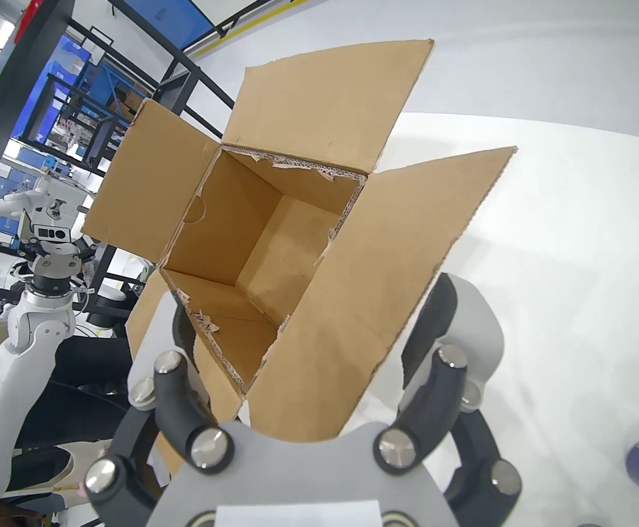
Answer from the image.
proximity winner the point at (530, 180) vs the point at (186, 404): point at (186, 404)
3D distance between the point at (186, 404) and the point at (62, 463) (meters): 1.260
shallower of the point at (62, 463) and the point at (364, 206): point at (364, 206)
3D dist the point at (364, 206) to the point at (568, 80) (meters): 1.260
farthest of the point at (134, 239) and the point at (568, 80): point at (568, 80)
